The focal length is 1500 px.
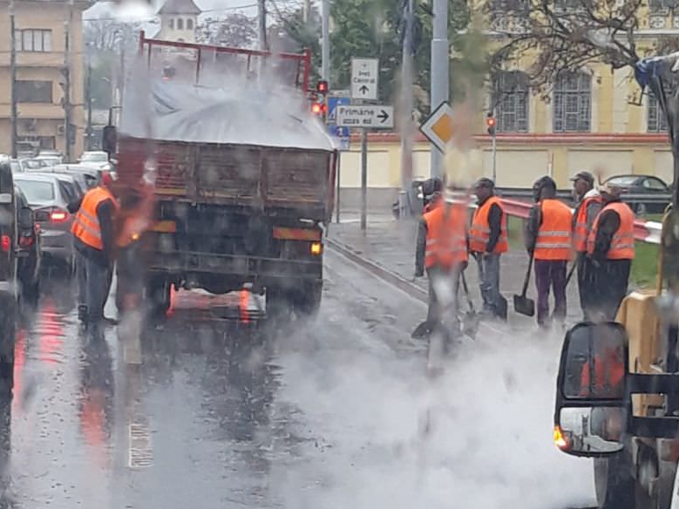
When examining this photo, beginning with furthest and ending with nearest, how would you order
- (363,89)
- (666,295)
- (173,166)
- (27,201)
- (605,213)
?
(363,89)
(27,201)
(173,166)
(605,213)
(666,295)

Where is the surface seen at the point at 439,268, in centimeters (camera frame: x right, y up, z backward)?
(93, -13, -1397)

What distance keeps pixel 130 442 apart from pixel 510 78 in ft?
74.1

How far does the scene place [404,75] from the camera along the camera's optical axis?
2844 centimetres

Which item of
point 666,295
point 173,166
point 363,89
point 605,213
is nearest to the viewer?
point 666,295

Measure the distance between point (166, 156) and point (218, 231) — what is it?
977mm

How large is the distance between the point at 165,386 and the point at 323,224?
16.1ft

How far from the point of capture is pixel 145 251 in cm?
1586

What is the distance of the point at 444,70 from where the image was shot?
73.6ft

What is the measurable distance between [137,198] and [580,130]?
31.7m

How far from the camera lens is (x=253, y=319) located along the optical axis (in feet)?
54.6

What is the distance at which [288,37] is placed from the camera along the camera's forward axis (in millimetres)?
41565

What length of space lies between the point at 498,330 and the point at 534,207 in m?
1.51

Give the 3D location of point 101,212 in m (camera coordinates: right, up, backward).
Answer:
(-2.24, 0.40, -14.08)

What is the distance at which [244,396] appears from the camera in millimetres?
11134

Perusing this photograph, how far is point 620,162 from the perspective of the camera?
43.7m

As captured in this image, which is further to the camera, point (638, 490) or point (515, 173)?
point (515, 173)

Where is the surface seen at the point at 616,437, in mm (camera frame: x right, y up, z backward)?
(894, -589, -4830)

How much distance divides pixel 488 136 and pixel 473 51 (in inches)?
783

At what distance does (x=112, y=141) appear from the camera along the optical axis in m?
16.4

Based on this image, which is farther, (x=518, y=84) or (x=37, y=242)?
(x=518, y=84)

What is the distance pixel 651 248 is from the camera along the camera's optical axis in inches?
826

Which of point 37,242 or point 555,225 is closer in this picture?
point 555,225
